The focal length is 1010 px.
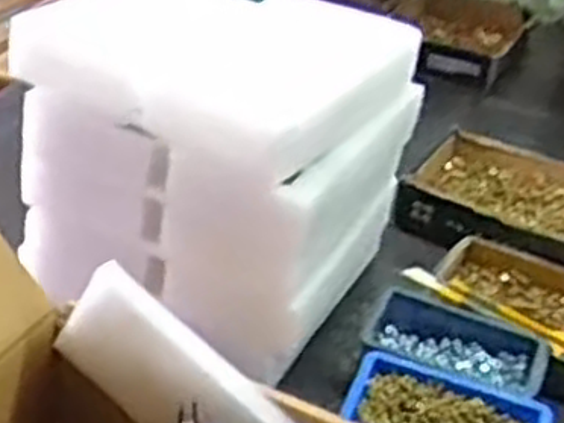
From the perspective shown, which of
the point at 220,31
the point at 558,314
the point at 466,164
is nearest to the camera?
the point at 220,31

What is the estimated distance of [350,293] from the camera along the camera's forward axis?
0.995 meters

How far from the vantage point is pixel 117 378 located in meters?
0.689

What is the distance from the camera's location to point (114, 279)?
66.4 centimetres

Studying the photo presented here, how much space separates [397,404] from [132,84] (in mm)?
322

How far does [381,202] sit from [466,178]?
0.196 metres

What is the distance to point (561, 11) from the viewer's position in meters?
1.631

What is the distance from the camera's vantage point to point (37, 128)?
2.637 ft

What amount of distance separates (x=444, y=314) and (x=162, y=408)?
0.318 meters

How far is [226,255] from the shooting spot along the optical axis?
0.788 metres

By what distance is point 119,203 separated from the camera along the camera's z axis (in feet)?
2.632

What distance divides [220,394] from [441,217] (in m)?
0.444

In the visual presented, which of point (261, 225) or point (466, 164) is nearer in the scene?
point (261, 225)

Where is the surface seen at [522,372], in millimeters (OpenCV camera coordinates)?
(197, 135, 878)

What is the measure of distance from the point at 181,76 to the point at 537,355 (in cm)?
38.2

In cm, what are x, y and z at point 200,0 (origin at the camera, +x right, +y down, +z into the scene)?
(-7.3, -18.6, 90.6)

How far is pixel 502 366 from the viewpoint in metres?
0.892

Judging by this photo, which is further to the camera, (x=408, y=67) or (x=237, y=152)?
(x=408, y=67)

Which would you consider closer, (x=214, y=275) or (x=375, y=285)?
(x=214, y=275)

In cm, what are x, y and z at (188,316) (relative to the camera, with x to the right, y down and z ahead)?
(-7.7, 8.6, 83.1)

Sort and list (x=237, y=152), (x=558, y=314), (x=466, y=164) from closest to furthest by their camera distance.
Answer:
(x=237, y=152) → (x=558, y=314) → (x=466, y=164)

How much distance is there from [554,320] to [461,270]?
95 millimetres

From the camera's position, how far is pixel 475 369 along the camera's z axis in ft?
2.928
